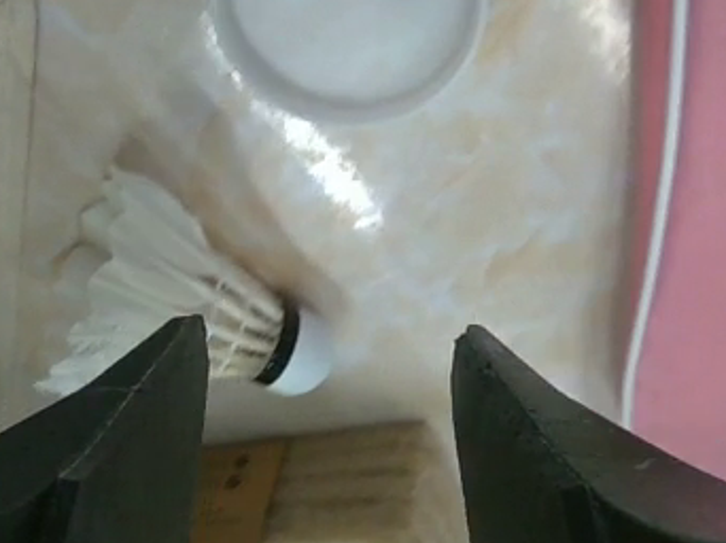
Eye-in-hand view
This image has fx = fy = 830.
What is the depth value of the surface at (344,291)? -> 0.256 m
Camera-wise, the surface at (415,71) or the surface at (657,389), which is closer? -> the surface at (415,71)
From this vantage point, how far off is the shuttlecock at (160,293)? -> 0.213 m
